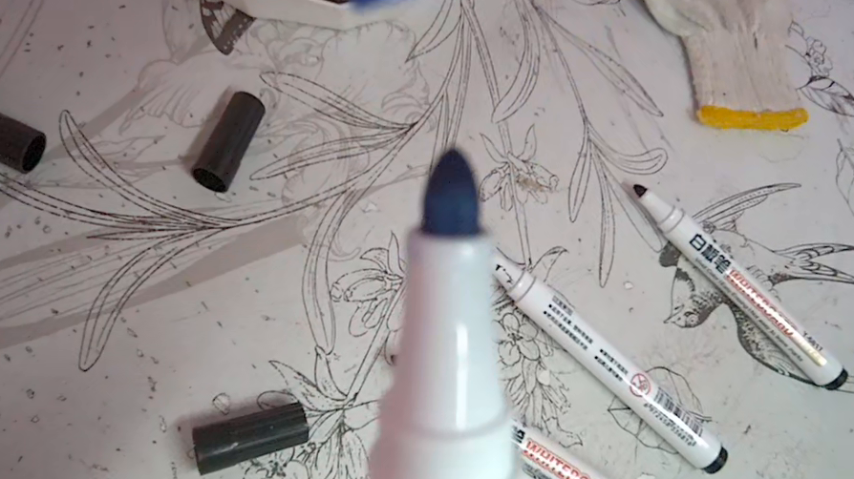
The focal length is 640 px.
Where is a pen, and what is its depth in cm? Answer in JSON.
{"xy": [677, 227], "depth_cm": 29.1}
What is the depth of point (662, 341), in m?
0.279
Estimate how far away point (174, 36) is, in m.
0.246
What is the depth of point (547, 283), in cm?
26.9
